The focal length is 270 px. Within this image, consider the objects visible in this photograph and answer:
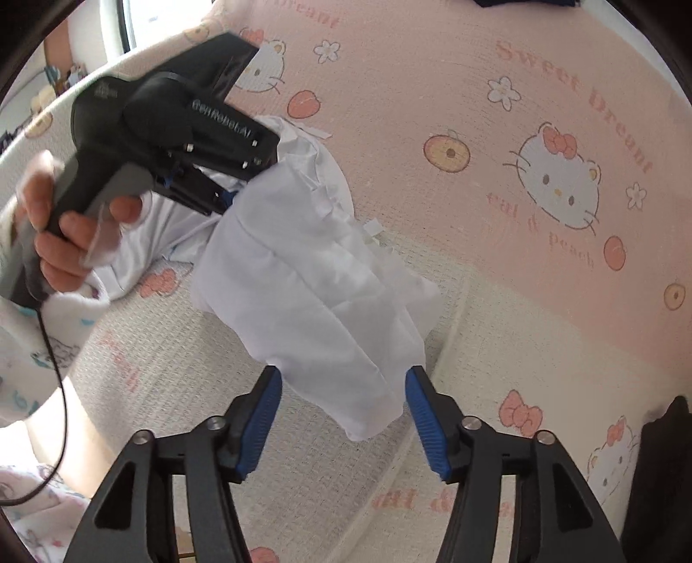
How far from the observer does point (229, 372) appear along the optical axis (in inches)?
6.94

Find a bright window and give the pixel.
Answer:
(143, 17)

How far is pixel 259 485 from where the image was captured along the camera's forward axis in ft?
0.46

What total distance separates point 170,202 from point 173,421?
0.648ft

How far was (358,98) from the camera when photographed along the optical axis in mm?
299

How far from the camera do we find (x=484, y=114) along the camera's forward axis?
0.25 meters

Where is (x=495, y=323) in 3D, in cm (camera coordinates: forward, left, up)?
(20.8, -13.2, -2.2)

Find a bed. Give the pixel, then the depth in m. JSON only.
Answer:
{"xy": [497, 303], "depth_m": 0.217}

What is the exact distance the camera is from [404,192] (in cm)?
27.4

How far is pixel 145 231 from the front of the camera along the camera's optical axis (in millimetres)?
199

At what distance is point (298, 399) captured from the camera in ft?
0.56

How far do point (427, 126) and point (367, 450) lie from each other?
35.9 cm

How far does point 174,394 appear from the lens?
0.535ft

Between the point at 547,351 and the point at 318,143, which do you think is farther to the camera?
the point at 318,143

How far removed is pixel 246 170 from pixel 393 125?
10.97 inches

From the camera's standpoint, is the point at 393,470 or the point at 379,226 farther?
the point at 379,226

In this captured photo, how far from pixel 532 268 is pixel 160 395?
37.4cm

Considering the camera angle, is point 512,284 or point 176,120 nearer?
point 176,120

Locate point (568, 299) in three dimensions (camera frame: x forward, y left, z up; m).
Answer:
(0.225, -0.253, -0.002)
